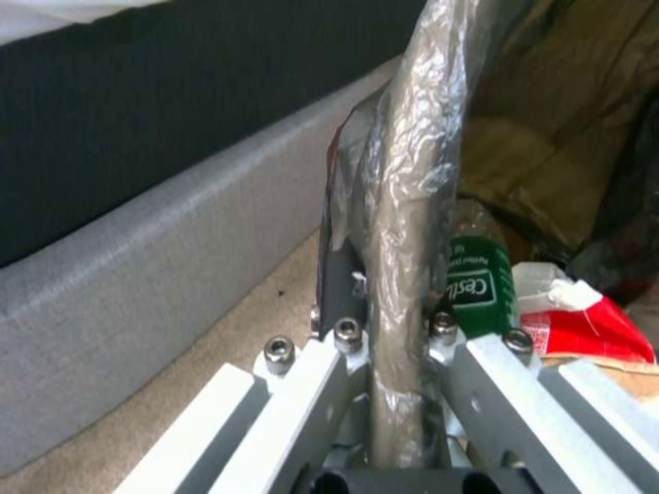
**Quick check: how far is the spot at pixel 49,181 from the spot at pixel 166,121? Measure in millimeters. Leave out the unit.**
101

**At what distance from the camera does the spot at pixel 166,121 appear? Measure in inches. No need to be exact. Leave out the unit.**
12

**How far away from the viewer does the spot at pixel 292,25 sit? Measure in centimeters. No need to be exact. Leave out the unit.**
36

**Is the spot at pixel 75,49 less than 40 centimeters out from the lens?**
Yep

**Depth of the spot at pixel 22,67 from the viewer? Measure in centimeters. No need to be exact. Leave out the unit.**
24

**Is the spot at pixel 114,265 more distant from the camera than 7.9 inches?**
Yep

